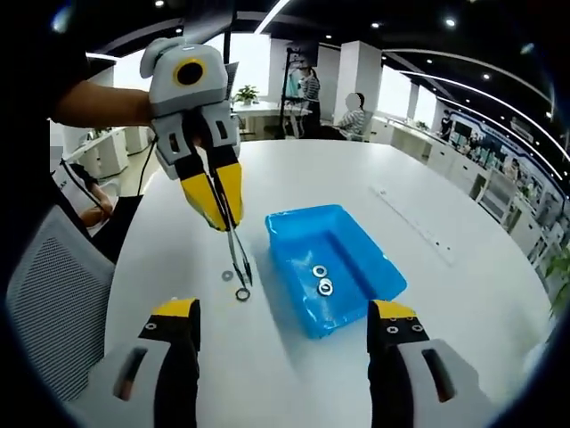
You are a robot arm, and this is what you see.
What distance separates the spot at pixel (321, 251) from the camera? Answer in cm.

27.6 cm from the camera.

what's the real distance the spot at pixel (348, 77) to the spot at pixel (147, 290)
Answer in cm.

The distance is about 460.0 cm.

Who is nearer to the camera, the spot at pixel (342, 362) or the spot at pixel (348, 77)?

The spot at pixel (342, 362) is closer.

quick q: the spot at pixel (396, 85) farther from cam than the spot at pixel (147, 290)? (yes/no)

yes

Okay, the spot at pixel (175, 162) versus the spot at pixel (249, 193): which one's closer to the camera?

The spot at pixel (175, 162) is the nearer one.

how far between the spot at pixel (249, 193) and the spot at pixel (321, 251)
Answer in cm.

Estimated: 20.5 cm.

